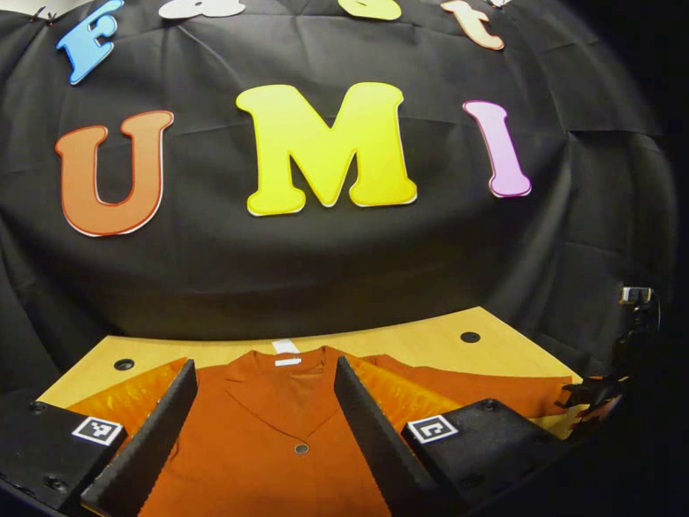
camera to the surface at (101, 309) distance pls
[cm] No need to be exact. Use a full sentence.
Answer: The surface at (101, 309) sits 53 centimeters from the camera.
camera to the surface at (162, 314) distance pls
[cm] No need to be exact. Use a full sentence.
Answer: The surface at (162, 314) sits 57 centimeters from the camera.
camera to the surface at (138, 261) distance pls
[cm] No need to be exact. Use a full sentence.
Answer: The surface at (138, 261) sits 51 centimeters from the camera.
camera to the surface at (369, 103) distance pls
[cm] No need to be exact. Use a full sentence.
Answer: The surface at (369, 103) sits 55 centimeters from the camera.
